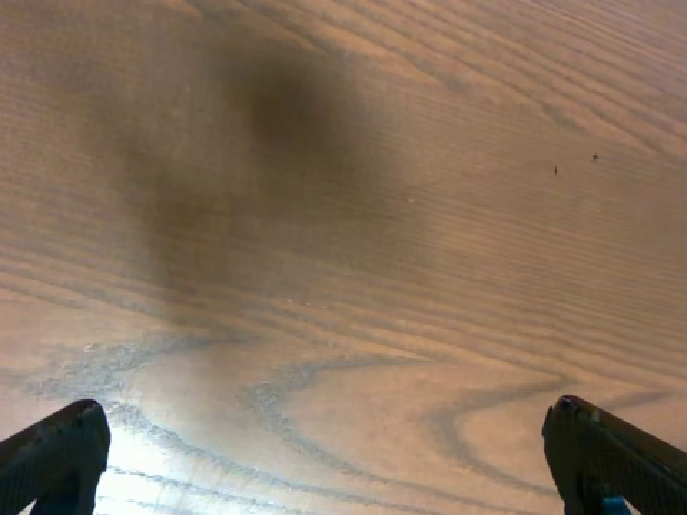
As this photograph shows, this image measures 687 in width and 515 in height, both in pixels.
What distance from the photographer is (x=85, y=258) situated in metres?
0.239

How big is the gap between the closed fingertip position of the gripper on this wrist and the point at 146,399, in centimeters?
18.0

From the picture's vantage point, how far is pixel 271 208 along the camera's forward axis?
0.889 ft

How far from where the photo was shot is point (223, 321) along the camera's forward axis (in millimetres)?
256

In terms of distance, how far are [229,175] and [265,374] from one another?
0.115 meters

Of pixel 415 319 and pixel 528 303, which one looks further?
pixel 528 303

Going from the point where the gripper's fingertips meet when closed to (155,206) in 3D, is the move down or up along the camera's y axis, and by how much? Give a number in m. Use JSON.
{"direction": "up", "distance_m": 0.062}

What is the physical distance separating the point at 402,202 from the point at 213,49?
0.146 m

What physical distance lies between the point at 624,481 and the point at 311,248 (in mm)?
217

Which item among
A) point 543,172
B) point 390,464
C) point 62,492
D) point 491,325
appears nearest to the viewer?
point 62,492

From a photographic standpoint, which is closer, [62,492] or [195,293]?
[62,492]

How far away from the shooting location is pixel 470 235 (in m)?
0.307

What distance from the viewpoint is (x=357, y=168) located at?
0.949 feet

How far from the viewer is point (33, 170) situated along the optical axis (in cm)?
23.6

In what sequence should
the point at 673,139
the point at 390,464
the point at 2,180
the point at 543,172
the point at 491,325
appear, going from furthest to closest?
1. the point at 673,139
2. the point at 543,172
3. the point at 491,325
4. the point at 390,464
5. the point at 2,180

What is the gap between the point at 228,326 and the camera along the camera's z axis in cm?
25.6

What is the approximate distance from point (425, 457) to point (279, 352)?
11.0 cm

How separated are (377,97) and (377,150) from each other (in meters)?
0.035

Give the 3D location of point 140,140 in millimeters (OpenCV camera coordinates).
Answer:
(-113, -65, 254)

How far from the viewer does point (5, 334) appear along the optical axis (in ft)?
0.735

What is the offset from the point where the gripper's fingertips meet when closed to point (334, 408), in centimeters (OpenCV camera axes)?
(-0.1, 5.3, 17.3)

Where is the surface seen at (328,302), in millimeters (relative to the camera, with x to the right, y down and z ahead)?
(-9, 27, 275)

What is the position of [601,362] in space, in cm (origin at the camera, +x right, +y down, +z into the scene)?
(17.9, 7.3, 32.6)

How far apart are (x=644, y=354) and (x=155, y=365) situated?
0.330m

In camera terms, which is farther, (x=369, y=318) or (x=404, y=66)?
(x=404, y=66)

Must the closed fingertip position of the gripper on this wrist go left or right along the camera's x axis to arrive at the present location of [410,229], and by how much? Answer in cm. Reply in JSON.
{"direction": "right", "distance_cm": 4.6}

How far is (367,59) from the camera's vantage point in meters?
0.300
